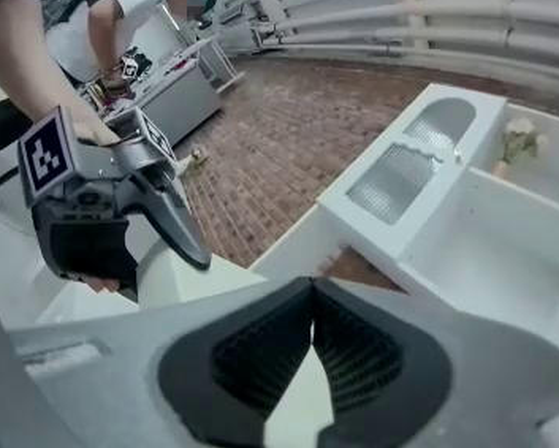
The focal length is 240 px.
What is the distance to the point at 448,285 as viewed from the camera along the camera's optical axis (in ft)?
2.072

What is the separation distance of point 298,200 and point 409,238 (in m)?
0.763

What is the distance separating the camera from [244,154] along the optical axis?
1.730 metres

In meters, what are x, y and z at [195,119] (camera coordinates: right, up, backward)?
(-0.932, 1.071, -2.367)

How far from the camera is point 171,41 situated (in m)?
4.586

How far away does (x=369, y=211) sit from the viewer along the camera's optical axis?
62.0 cm

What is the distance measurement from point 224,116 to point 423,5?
2.085 metres

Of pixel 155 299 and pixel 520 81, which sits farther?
pixel 520 81

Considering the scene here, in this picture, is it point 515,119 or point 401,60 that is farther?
point 401,60

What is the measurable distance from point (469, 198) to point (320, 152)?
2.908 feet

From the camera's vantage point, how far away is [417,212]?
0.532m

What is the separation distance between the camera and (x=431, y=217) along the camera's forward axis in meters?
0.519

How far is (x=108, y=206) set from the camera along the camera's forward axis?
0.202 meters

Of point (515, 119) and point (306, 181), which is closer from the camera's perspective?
point (515, 119)

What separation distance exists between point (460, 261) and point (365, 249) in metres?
0.306

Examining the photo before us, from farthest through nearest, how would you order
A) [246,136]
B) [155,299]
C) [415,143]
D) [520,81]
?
[246,136] > [520,81] > [415,143] > [155,299]

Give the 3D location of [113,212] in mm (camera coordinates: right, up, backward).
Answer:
(-156, 3, -211)

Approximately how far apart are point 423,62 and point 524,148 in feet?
3.947

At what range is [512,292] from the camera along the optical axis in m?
0.513

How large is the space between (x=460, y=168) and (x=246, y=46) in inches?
159.76

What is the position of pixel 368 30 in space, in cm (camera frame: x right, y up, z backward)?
(65.3, 144.1, -134.0)

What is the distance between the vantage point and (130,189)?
8.17 inches

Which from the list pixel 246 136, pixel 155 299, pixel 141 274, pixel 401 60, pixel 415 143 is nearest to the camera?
pixel 155 299
